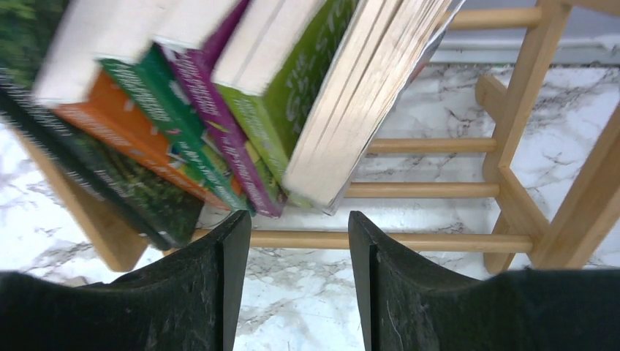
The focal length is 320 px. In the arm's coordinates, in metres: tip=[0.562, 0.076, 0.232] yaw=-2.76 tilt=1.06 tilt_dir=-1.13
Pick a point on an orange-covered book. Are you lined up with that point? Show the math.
Orange-covered book: at (108, 116)
Spot straight below the gripper: (323, 228)
Error right in the image: about -0.084 m
Error up in the image: about 0.045 m
Image right, in the arm's axes = (cos(yaw), sin(yaw)) = (cos(-2.76), sin(-2.76)) = (-0.928, -0.372)
Image up, in the arm's axes = (-sin(yaw), cos(yaw)) = (0.372, -0.928)
Move = error right * image right + error up * image up = -0.084 * (-0.928, -0.372) + 0.045 * (0.372, -0.928) = (0.095, -0.011) m
Goal = tip + move = (0.562, 0.076) + (0.095, -0.011) = (0.657, 0.065) m
Length of the move = sqrt(0.095^2 + (-0.011)^2) = 0.096 m
Lined up (within 0.02 m)? 0.096 >= 0.02, so no
